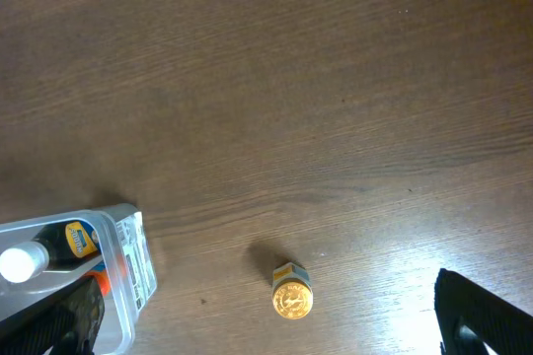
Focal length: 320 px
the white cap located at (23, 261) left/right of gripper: left
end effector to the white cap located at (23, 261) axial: 13.0 centimetres
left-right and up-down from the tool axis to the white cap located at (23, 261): left 18.8 centimetres, down 9.7 centimetres
